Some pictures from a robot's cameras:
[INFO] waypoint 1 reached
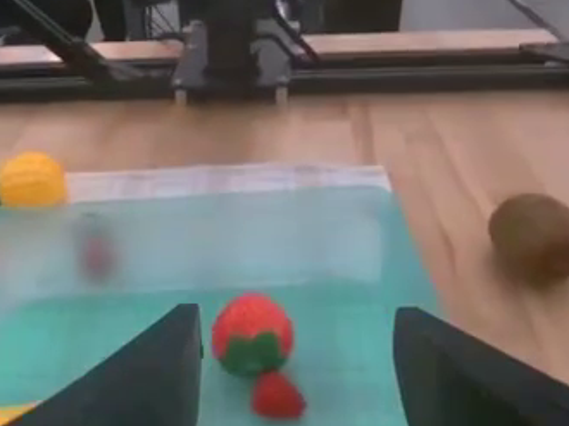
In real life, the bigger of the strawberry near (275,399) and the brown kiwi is the brown kiwi.
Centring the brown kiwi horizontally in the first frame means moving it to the left.
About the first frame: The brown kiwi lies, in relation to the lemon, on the right side of it in the image.
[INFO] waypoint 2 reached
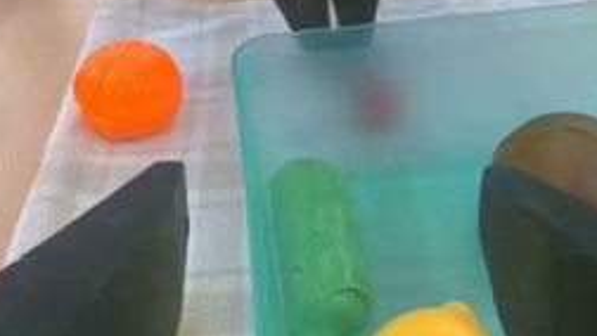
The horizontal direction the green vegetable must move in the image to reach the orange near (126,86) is left.
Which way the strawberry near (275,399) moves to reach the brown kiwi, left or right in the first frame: right.
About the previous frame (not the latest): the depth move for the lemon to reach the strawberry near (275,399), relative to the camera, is closer
